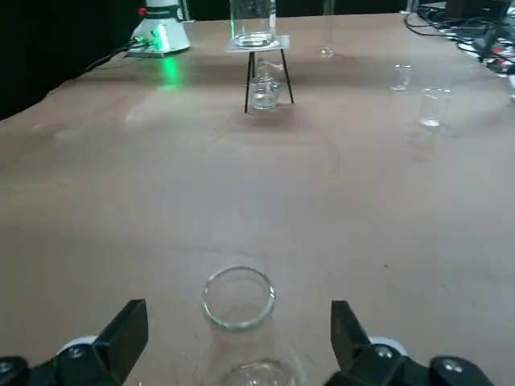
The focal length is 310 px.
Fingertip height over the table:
137 millimeters
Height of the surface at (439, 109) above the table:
27 millimeters
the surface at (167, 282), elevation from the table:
0 millimeters
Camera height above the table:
275 millimeters
